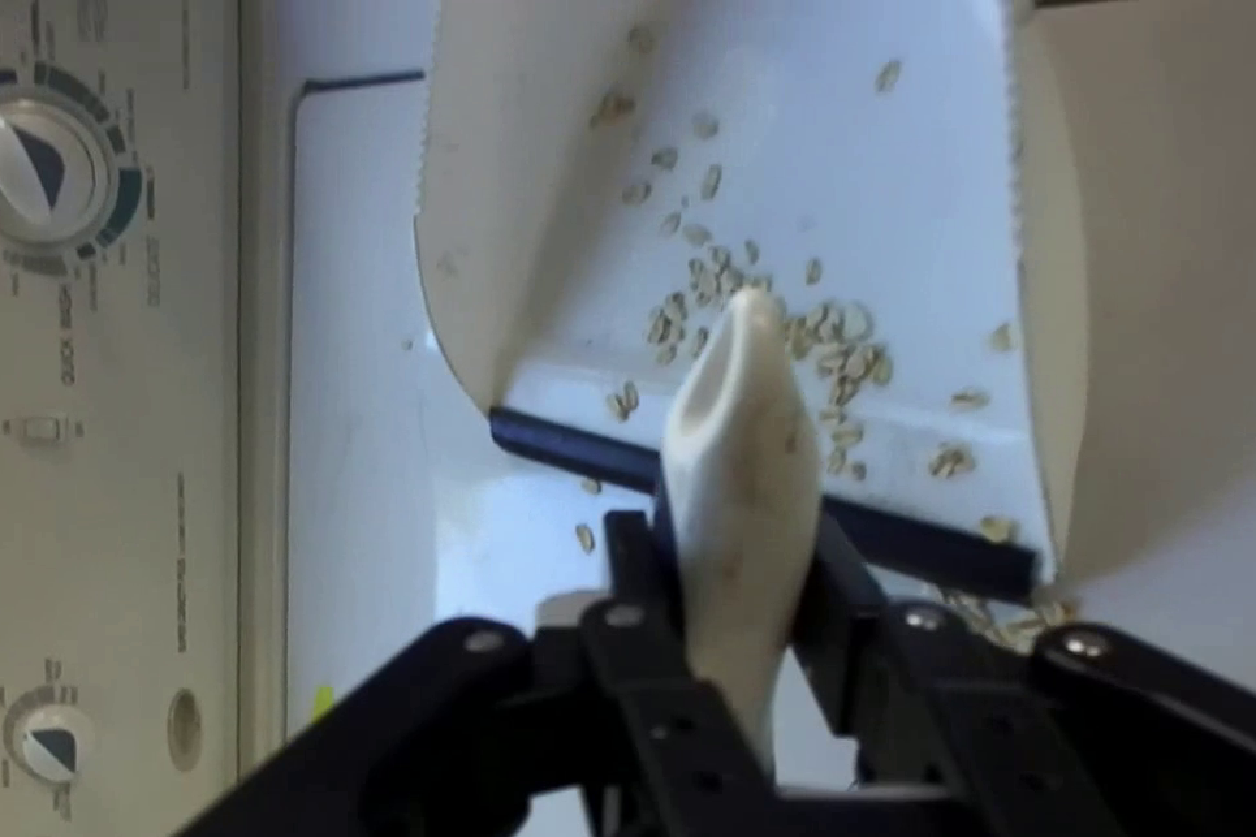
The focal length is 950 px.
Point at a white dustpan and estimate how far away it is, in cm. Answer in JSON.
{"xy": [862, 106], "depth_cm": 26.1}
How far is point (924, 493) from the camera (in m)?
0.247
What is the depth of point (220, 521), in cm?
51.2
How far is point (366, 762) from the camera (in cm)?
9.7
